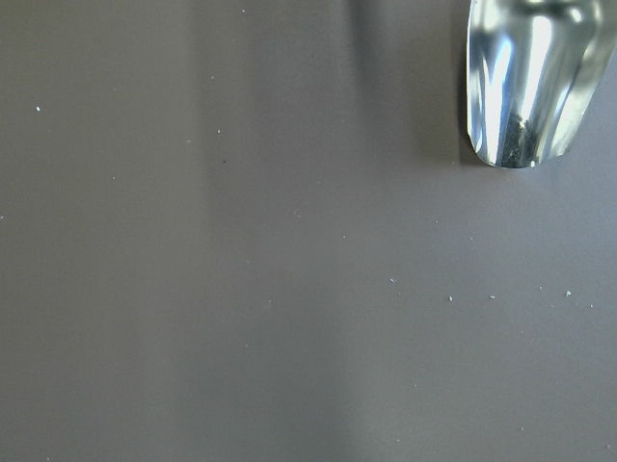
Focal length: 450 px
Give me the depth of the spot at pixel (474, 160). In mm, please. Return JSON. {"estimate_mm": 321}
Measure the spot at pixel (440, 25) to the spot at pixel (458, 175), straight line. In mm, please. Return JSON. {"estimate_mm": 114}
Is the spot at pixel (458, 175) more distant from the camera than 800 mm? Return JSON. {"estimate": false}
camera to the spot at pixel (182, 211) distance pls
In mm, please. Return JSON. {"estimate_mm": 334}
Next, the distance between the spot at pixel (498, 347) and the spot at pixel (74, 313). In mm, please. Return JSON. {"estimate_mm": 309}
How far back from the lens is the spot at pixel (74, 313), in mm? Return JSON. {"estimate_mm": 333}
